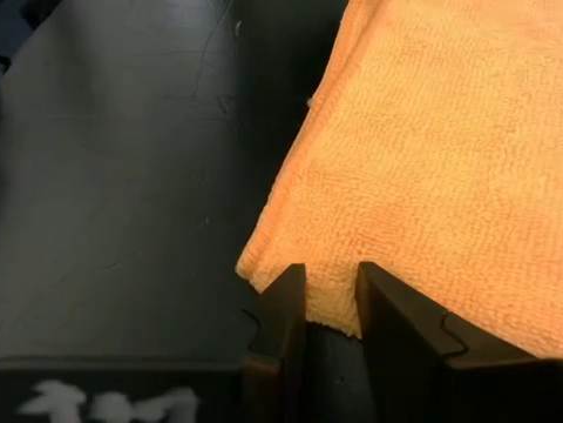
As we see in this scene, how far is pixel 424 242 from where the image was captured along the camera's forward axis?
108 mm

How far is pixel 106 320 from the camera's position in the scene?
110mm

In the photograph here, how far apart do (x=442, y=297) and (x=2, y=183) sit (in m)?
0.16

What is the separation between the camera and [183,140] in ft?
0.45

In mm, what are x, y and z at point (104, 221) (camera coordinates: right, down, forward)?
(-59, 3, 127)

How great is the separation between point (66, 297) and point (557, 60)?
0.606 feet

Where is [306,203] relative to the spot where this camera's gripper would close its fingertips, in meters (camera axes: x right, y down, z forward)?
(-0.006, -0.022, 0.010)

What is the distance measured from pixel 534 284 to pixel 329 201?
61 mm

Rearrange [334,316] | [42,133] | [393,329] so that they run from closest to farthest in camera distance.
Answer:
[393,329], [334,316], [42,133]

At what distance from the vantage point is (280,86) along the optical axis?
0.14 m

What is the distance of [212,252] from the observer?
0.11m

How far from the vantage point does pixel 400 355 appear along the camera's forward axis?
72 mm

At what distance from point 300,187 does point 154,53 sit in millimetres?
98

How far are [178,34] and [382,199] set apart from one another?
0.12 m

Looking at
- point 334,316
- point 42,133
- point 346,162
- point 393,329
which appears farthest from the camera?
point 42,133

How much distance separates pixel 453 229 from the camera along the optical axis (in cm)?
10.9

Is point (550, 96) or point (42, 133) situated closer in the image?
point (550, 96)

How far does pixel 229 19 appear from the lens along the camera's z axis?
0.560 feet

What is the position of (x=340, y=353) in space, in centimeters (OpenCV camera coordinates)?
(1.5, 3.7, 9.7)

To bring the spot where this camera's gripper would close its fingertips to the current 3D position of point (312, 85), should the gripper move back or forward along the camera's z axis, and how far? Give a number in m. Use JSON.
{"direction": "forward", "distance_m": 0.035}

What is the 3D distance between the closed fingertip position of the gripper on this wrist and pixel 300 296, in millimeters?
30

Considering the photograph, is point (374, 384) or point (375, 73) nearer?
point (374, 384)

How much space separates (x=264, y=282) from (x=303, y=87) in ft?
0.25

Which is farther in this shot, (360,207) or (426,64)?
(426,64)

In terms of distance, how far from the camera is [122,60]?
0.552ft

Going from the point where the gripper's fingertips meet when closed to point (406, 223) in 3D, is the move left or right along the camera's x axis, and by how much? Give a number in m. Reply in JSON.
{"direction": "right", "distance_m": 0.023}

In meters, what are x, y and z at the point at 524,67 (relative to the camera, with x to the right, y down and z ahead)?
(0.088, -0.052, 0.133)
